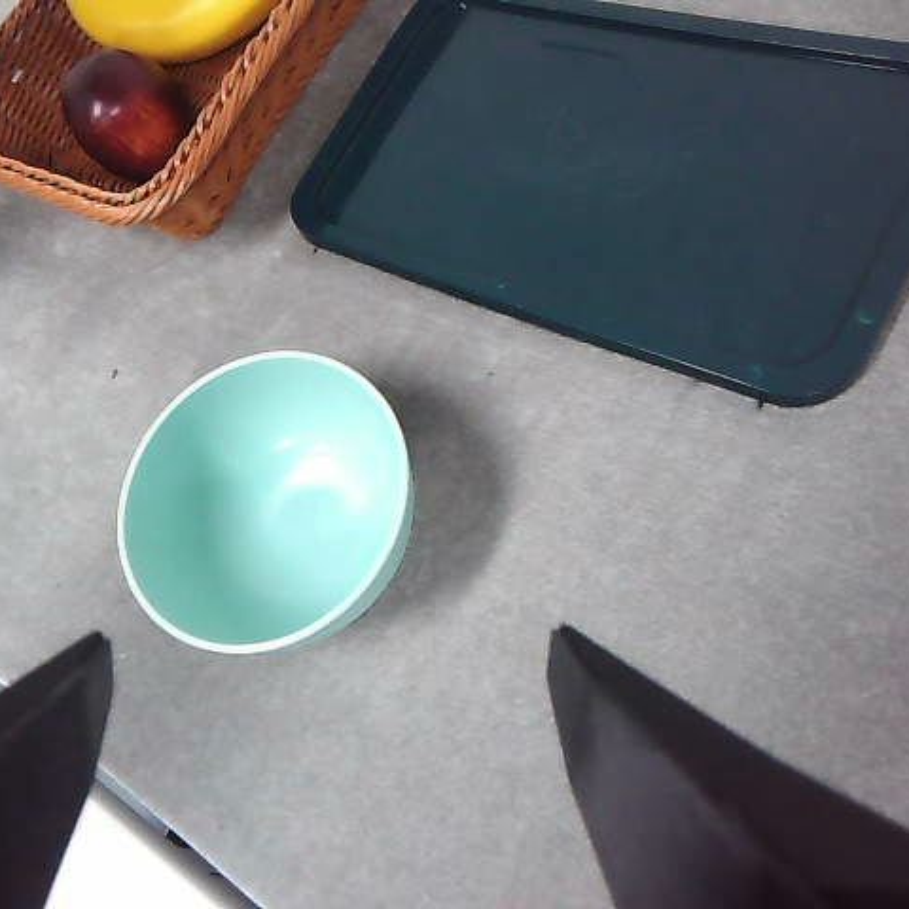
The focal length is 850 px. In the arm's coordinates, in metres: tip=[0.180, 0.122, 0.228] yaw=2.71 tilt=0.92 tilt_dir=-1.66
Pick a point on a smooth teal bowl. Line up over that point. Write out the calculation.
Smooth teal bowl: at (267, 500)
Going straight down, the gripper lands at: (570, 798)
Gap right in the image ≈ -0.115 m
Gap up in the image ≈ 0.124 m
Image right, in the arm's axes = (cos(yaw), sin(yaw)) = (cos(2.71), sin(2.71)) = (-0.908, 0.418)
Image up, in the arm's axes = (-sin(yaw), cos(yaw)) = (-0.418, -0.908)
Move = gap right × image right + gap up × image up = -0.115 × (-0.908, 0.418) + 0.124 × (-0.418, -0.908) = (0.053, -0.161) m
Target = tip + move = (0.180, 0.122) + (0.053, -0.161) = (0.233, -0.039) m
Distance to move = √(0.053² + (-0.161)²) = 0.169 m
Lined up before moving (within 0.02 m)? 0.169 ≥ 0.02, so no
